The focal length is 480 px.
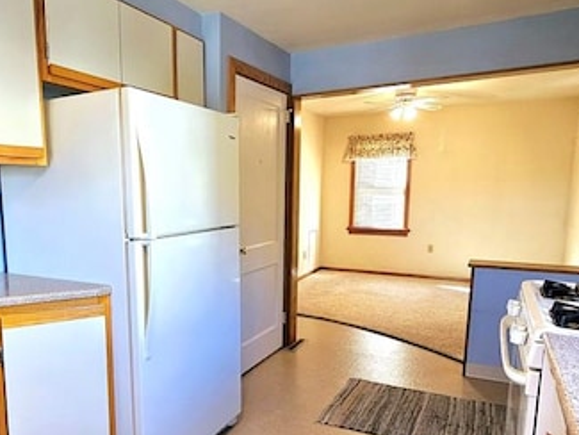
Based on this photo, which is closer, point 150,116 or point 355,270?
point 150,116

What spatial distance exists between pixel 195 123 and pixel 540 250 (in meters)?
5.88

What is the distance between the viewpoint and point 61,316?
1.77 meters

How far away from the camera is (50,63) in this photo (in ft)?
6.50

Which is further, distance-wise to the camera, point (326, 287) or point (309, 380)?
point (326, 287)

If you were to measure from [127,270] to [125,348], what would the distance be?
1.10 ft

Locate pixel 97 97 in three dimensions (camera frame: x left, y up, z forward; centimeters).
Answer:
(77, 47, 186)

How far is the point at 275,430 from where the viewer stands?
8.65 feet

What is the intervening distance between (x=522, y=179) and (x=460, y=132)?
3.23 ft

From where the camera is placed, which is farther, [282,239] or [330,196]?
[330,196]

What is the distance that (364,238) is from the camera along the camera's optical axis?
766 centimetres

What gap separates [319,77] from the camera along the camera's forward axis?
13.0ft

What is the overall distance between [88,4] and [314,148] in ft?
17.5

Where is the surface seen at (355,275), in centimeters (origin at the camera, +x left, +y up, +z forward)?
(-93, -90, 747)

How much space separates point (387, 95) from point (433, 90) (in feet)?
1.90

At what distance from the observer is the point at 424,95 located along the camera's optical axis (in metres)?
6.09

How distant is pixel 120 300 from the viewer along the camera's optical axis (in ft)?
6.16

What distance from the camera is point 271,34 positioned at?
139 inches

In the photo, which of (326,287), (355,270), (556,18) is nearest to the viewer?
(556,18)

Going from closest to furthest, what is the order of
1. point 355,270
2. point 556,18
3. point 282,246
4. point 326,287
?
point 556,18, point 282,246, point 326,287, point 355,270

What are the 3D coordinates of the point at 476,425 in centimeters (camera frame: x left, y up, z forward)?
(-103, -118, 283)

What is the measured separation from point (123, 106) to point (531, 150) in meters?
6.11

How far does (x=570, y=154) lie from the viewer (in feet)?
21.5
